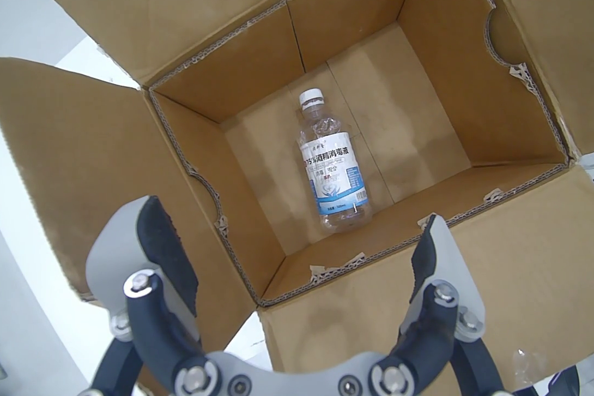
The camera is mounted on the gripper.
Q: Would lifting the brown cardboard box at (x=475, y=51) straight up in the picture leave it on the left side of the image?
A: No
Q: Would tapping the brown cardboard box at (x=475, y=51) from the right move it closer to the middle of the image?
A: Yes
